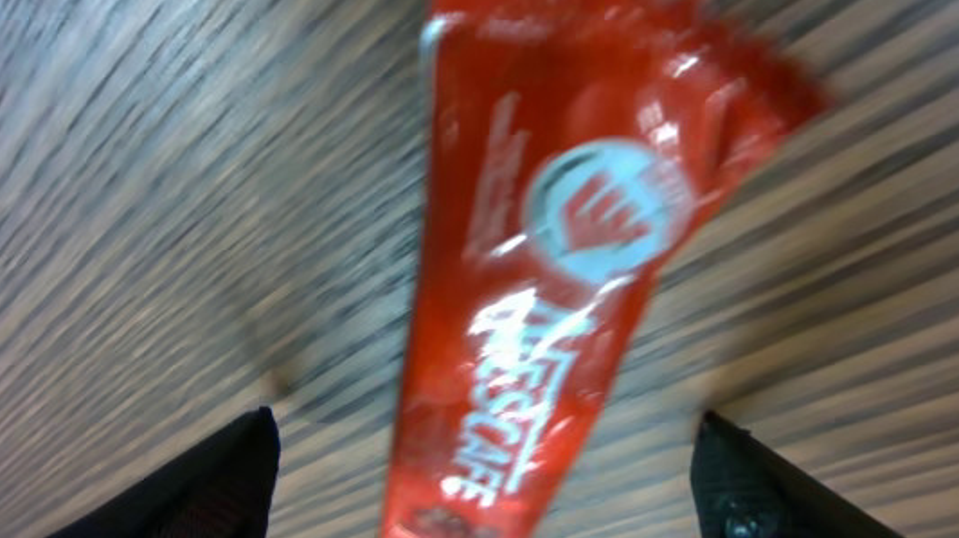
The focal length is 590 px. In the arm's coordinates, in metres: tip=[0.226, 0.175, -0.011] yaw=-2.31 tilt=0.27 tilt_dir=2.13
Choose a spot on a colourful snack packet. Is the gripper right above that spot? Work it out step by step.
Colourful snack packet: pixel (616, 105)
Where the gripper would land: (482, 440)
Error right in the image ≈ 0.012 m
Error up in the image ≈ 0.062 m
Image right, in the arm's axes = (cos(yaw), sin(yaw)) = (cos(-2.31), sin(-2.31)) = (-0.674, -0.739)
Image up, in the arm's axes = (-sin(yaw), cos(yaw)) = (0.739, -0.674)
Move = error right × image right + error up × image up = 0.012 × (-0.674, -0.739) + 0.062 × (0.739, -0.674) = (0.038, -0.051) m
Target = tip + move = (0.226, 0.175) + (0.038, -0.051) = (0.264, 0.124) m
Distance to move = √(0.038² + (-0.051)²) = 0.064 m
Lined up (within 0.02 m)? 0.064 ≥ 0.02, so no
